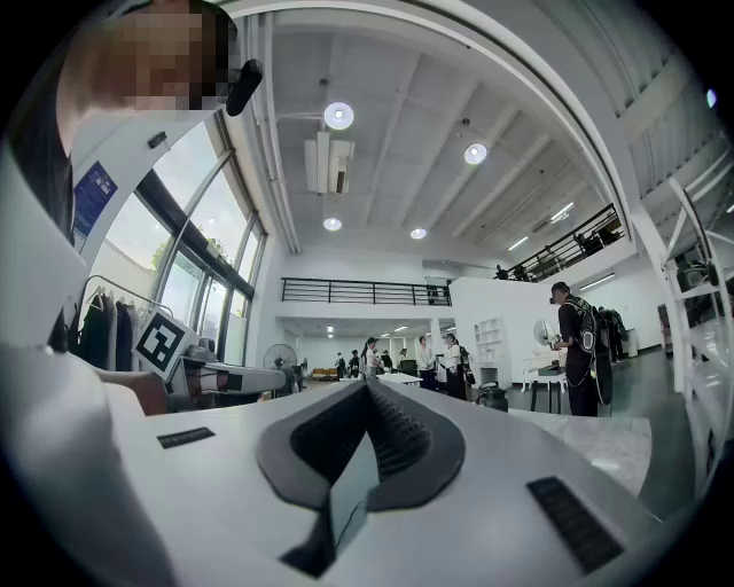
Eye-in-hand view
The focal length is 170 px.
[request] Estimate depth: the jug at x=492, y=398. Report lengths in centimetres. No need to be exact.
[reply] ~71 centimetres.
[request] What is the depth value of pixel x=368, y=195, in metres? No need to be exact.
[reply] ~5.01 metres.
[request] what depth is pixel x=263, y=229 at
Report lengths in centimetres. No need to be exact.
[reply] ~409 centimetres.
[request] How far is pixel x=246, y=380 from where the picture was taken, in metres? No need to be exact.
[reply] ~0.16 metres.
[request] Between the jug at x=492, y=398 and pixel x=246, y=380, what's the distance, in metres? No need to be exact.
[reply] ~1.05 metres.
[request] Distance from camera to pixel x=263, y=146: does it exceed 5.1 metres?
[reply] No.
